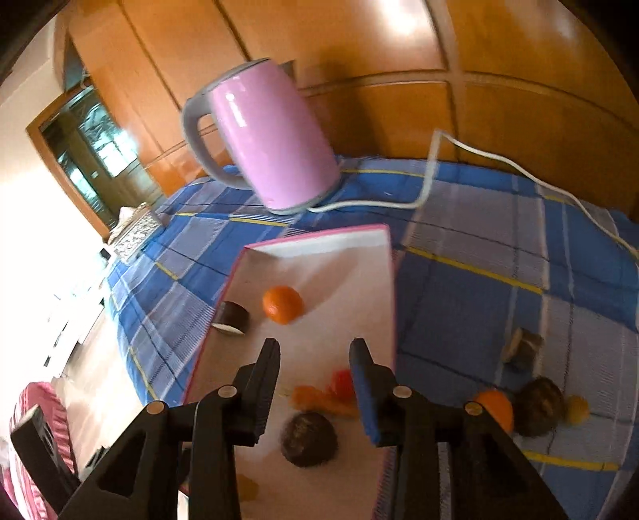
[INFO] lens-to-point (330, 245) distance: 0.278 m.
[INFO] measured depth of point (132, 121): 0.731 m.
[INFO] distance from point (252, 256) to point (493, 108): 0.414 m.
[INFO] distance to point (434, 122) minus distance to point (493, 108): 0.081 m.
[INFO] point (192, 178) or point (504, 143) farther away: Point (192, 178).
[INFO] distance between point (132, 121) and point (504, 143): 1.349 m.
